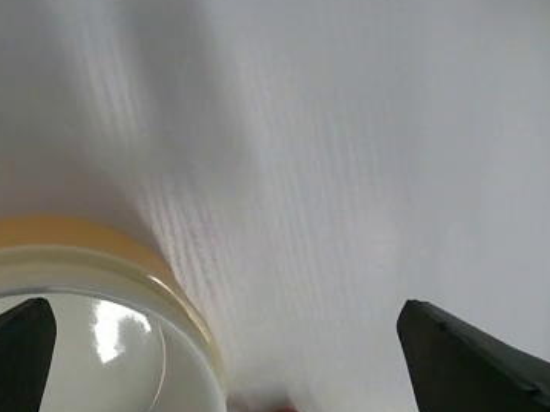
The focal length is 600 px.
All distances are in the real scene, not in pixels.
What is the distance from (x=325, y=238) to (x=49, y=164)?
0.353 ft

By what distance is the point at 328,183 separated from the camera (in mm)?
231

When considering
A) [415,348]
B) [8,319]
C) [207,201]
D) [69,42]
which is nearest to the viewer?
[8,319]

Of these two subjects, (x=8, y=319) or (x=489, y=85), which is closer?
(x=8, y=319)

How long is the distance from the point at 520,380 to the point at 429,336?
0.128 feet

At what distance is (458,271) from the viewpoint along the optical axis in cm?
26.9

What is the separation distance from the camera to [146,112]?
0.198m

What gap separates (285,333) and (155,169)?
8.9 centimetres

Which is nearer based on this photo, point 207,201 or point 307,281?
point 207,201

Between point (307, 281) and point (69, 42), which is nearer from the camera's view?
point (69, 42)

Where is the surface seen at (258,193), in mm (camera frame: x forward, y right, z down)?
(222, -6, -4)

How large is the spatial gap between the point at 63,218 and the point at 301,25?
0.339 ft

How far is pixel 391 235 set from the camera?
24.9 centimetres

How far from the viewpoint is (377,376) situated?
0.270m

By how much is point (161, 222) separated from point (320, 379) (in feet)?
0.341

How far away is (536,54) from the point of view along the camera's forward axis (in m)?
0.248

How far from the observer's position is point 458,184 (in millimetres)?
254

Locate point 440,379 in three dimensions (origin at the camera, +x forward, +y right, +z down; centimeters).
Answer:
(12.5, 3.5, 3.6)

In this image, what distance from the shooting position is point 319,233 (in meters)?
0.236

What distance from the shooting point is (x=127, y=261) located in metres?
0.174

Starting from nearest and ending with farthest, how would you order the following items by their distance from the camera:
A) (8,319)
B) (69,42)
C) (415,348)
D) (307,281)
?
(8,319)
(415,348)
(69,42)
(307,281)

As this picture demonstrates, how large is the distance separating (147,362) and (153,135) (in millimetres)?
87

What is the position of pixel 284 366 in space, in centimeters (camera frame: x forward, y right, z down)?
(25.0, 0.4, 6.8)
